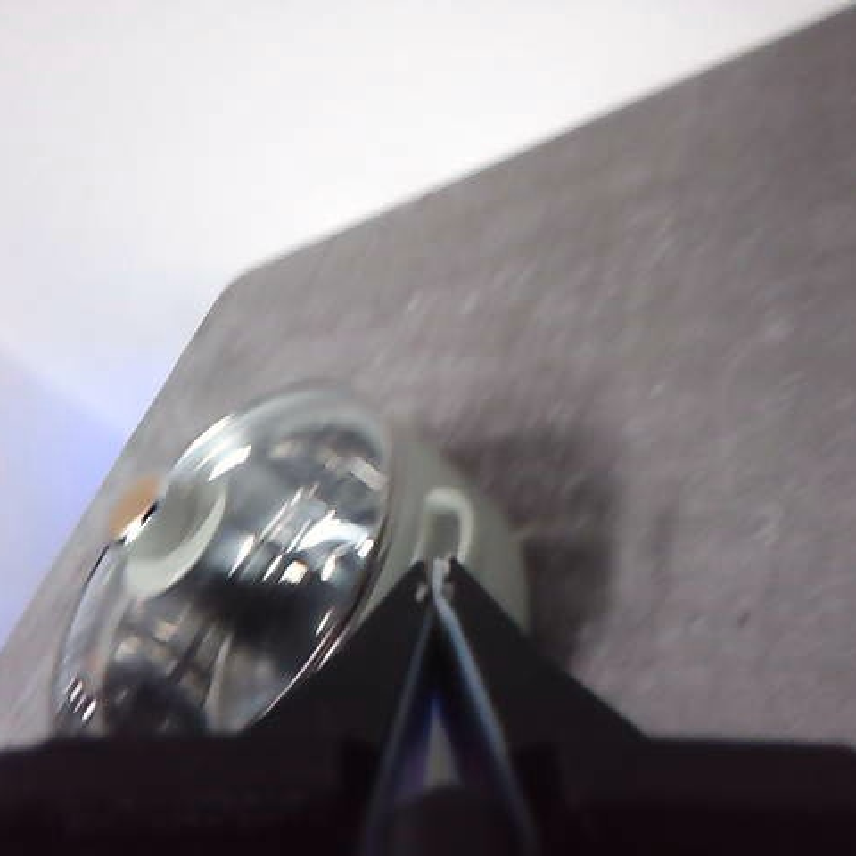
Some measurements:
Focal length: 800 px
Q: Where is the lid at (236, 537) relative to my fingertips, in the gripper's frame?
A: Left 0.122 metres, down 0.171 metres, forward 0.320 metres.
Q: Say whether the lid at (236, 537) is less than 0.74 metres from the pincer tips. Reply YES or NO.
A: YES.
